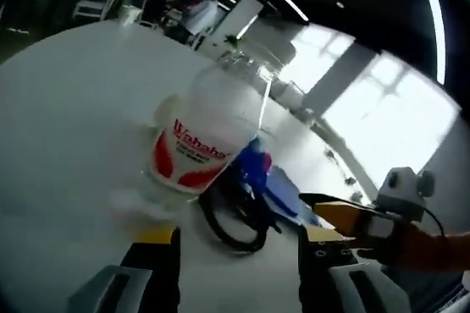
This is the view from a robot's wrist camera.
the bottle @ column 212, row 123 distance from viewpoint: 10 cm
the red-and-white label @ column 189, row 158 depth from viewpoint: 11 cm
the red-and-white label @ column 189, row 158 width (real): 5 cm
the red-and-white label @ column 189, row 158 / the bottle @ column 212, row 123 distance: 3 cm
